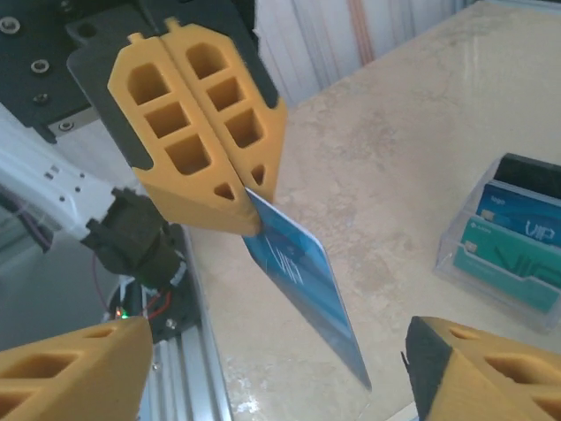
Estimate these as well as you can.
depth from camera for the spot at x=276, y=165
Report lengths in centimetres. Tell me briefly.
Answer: It's 10.9 cm away.
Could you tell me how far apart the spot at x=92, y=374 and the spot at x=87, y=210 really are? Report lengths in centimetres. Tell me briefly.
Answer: roughly 36.0 cm
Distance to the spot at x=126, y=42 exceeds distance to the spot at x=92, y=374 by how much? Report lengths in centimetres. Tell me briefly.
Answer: My estimate is 3.2 cm.
